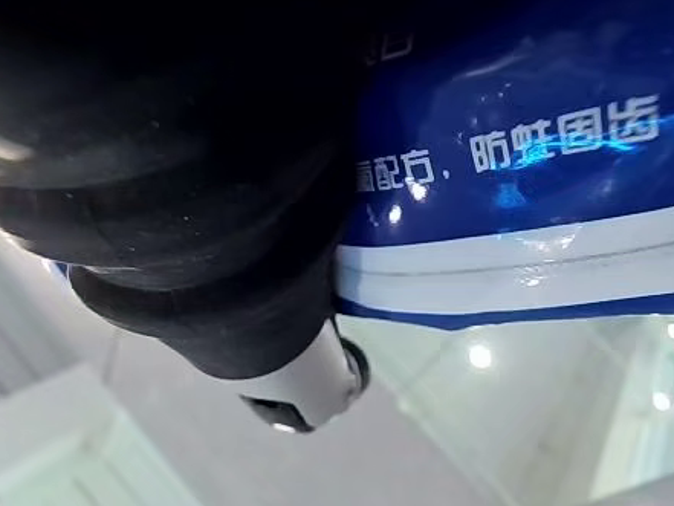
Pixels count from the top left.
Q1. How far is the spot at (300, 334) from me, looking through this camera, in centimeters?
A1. approximately 9.2 cm

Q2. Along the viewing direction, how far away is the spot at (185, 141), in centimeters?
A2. approximately 6.0 cm

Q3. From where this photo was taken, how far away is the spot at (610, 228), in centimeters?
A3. approximately 6.3 cm

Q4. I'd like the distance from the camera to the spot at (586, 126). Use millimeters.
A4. approximately 59 mm

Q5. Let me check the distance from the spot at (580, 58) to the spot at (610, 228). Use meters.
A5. approximately 0.023 m

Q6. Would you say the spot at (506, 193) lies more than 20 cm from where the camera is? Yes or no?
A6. no

